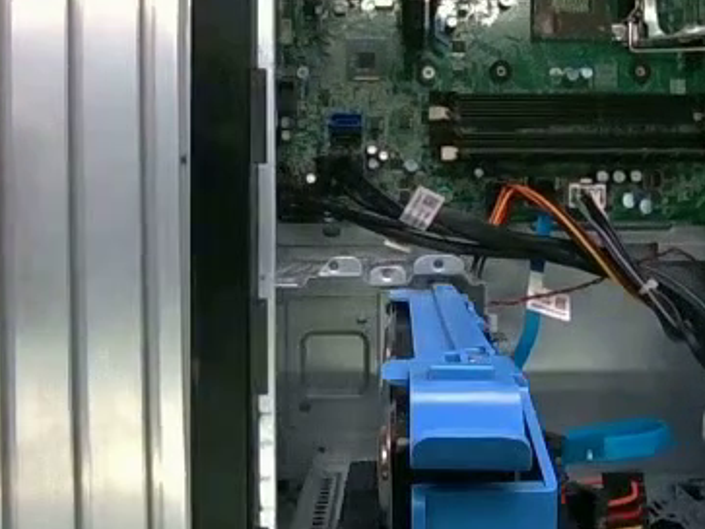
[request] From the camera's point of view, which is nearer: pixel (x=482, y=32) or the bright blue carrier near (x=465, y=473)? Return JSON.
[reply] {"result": "bright blue carrier near (x=465, y=473)"}
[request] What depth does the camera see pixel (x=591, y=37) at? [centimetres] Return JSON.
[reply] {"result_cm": 39.3}
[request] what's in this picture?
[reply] The inside of an open desktop computer, with a green circuit board, bundled cables, a blue plastic drive carrier and a ribbed metal panel on the left.
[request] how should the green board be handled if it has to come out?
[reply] By its edges, with static protection.
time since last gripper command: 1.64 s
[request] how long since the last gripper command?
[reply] 1.64 s
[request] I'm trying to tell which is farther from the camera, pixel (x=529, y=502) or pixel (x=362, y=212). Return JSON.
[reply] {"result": "pixel (x=362, y=212)"}
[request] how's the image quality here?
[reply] Fairly soft and low-res, with bright glare on the metal panel.
